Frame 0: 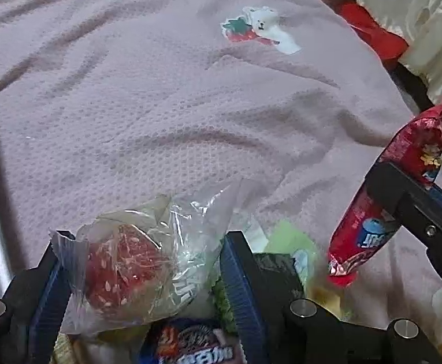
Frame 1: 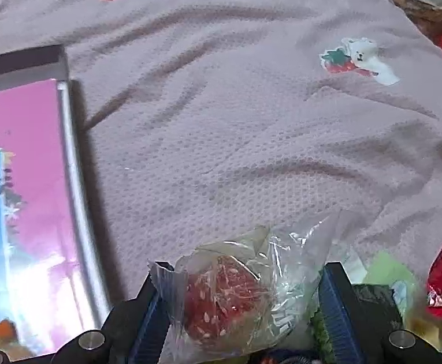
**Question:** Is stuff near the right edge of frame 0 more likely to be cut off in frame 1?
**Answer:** yes

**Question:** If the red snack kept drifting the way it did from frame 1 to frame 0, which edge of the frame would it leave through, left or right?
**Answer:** left

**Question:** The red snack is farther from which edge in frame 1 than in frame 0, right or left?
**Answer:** left

